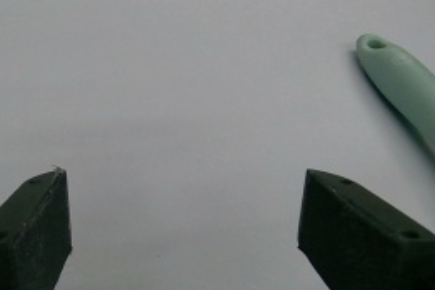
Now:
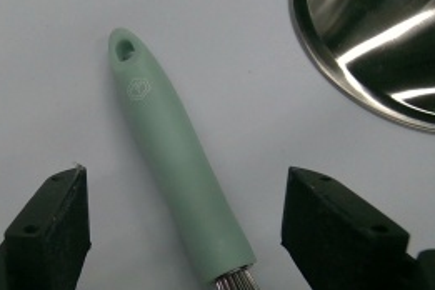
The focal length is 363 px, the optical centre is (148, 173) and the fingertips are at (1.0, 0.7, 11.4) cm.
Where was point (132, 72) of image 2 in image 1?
[389, 53]
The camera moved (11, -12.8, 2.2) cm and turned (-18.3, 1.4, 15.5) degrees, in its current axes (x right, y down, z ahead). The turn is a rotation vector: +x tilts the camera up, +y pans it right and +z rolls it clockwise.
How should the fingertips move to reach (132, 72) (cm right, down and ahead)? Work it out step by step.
Same point in image 1: (389, 53)
Lens distortion: small
Without the rotation = (389, 53) rotated by (18.3, -1.4, -15.5) degrees = (361, -169)
Disparity in y = -169 - 72 = -241 px
Pixels from centre = -169 - 173 = -342 px
Depth = (focal length * move down - pixels from centre * move ahead) / disparity = (363 * (-12.8) - (-342) * 2.2) / (-241) = (-4646.4 - (-752.4)) / (-241) = -3894 / (-241) = 16.2 cm
Right of the camera = (x - centre x) * depth / focal length = (132 - 148) * 16.2 / 363 = -0.7 cm
Down from the camera = (y - centre y) * depth / focal length = (72 - 173) * 16.2 / 363 = -4.5 cm
Offset = (right, down, depth) - fingertips = (-0.7, -4.5, 16.2) - (1.0, 0.7, 11.4) = (-1.7, -5.2, 4.8) cm
Would closing now pinch that exact spot? no
